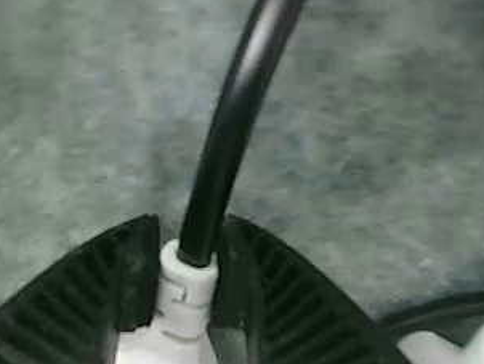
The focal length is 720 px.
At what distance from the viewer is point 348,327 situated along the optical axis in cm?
10.3

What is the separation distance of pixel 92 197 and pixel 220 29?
0.038m

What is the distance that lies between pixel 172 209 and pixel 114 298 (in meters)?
0.025

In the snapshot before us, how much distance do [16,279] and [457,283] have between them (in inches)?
3.16

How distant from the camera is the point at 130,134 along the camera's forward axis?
0.125 m

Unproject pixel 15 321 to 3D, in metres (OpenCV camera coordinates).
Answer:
(-0.031, 0.019, 0.100)

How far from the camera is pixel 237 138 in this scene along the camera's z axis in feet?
0.330

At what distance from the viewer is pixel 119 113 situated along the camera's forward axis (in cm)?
12.4

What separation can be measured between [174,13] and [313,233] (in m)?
0.045

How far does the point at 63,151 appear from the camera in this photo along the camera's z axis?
128 mm

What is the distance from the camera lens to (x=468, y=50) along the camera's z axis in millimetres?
117

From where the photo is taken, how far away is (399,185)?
0.411ft

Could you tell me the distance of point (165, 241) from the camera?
0.131 meters

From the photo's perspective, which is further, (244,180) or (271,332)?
(244,180)

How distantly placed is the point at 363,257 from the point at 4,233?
0.214 feet

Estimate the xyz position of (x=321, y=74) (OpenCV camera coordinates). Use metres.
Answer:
(0.013, -0.018, 0.120)

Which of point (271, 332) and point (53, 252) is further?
point (53, 252)

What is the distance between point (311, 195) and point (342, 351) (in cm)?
3.4

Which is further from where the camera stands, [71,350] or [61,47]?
[61,47]

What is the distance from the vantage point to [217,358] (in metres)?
0.137

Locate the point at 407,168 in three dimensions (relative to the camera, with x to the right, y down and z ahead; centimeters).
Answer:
(2.8, -0.2, 12.4)
